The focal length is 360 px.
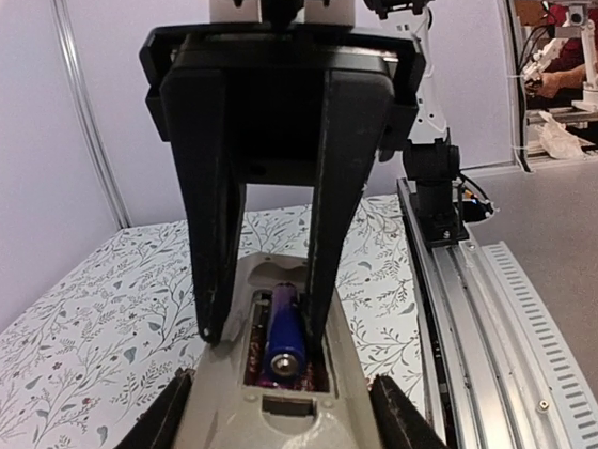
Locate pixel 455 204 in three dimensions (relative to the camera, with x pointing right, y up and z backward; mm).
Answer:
(258, 31, -564)

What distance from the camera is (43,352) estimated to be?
44.2cm

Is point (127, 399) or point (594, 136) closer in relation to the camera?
point (127, 399)

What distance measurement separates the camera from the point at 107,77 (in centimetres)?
78.1

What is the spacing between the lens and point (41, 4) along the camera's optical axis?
0.639 meters

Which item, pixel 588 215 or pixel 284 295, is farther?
pixel 588 215

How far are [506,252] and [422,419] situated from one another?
1.507ft

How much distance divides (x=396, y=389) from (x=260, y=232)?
619mm

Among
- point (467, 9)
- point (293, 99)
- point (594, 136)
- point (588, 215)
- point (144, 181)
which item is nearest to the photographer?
point (293, 99)

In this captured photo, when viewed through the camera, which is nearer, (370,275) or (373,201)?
(370,275)

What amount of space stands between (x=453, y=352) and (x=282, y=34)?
0.333 m

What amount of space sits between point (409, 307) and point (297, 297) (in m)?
0.324

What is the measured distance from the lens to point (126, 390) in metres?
0.360

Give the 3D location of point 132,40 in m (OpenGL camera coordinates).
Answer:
(-0.394, 0.440, -0.731)

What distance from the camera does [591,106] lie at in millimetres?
945

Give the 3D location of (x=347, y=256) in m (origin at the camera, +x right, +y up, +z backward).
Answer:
(0.074, -0.048, -0.549)

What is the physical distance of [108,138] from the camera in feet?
2.800

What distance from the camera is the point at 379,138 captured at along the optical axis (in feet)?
0.325

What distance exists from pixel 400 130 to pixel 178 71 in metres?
0.084

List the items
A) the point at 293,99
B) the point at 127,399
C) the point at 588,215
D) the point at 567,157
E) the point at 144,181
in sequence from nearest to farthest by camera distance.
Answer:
the point at 293,99 → the point at 127,399 → the point at 588,215 → the point at 567,157 → the point at 144,181

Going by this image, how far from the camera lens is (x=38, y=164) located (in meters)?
0.669

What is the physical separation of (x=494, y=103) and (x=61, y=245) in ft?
3.359

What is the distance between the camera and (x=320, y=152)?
98 mm
